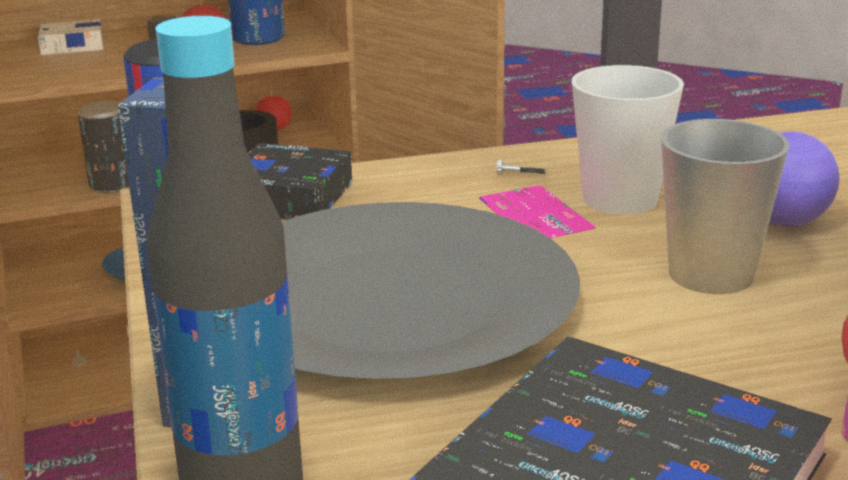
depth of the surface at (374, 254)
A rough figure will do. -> 31 inches
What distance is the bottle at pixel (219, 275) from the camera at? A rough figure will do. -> 19 inches
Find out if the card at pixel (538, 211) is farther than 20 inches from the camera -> yes
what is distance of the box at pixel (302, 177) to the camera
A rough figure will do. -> 34 inches
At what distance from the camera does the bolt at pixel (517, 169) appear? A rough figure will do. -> 36 inches
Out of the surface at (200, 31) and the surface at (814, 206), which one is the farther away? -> the surface at (814, 206)
